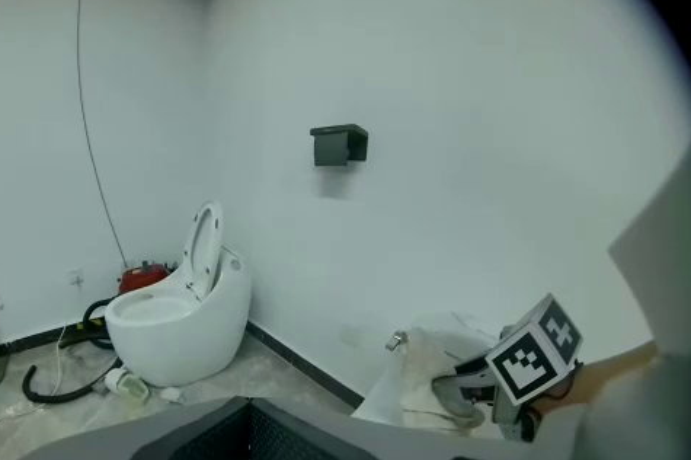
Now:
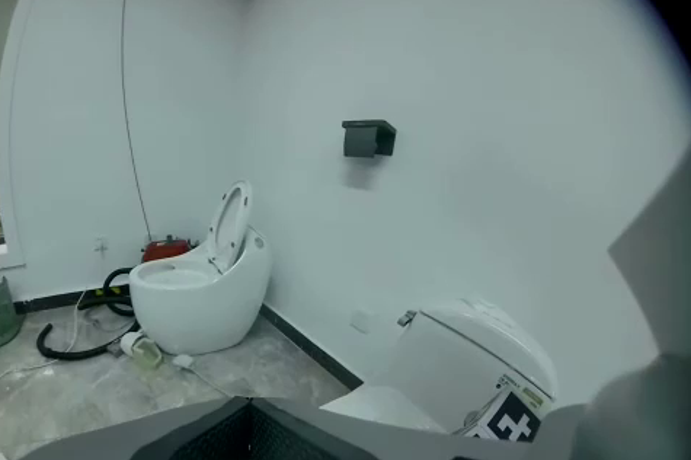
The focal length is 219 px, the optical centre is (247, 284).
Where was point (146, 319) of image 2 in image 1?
[127, 355]
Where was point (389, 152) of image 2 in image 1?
[362, 157]
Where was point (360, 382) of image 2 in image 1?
[356, 396]
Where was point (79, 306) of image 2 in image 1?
[60, 344]
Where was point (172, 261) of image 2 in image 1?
[149, 290]
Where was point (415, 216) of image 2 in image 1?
[396, 223]
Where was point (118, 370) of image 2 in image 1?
[106, 410]
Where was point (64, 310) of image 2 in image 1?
[46, 349]
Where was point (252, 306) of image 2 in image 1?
[235, 330]
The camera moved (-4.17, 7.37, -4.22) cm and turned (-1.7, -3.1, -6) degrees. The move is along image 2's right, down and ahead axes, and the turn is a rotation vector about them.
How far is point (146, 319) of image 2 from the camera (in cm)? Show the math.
Same point in image 1: (127, 355)
Lens distortion: too large to triangulate
Depth by eye: about 93.5 cm
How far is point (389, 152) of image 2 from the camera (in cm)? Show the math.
Same point in image 1: (362, 157)
Lens distortion: too large to triangulate
Depth by eye: about 65.9 cm
